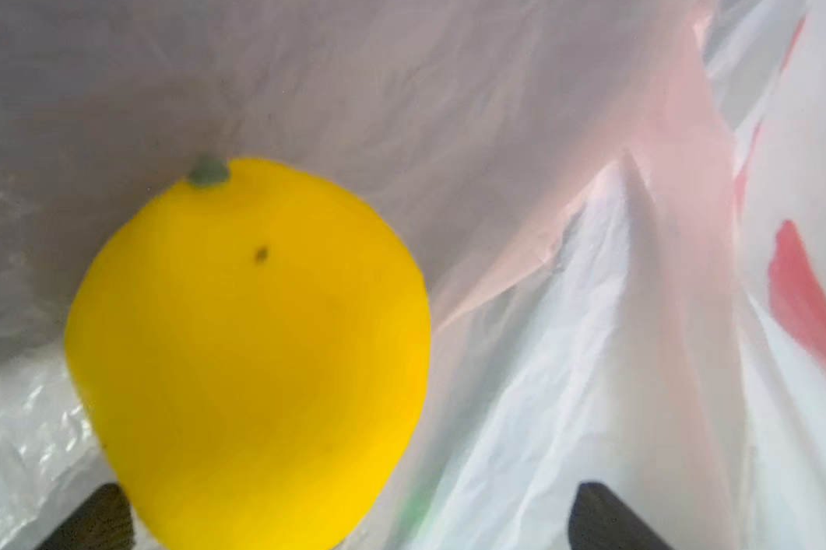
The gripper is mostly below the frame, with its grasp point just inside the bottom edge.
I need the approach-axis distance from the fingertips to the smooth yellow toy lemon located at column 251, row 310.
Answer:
0.6 centimetres
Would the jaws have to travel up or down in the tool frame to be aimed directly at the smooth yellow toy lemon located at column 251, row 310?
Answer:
up
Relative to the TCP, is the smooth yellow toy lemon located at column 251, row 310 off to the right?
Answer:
no
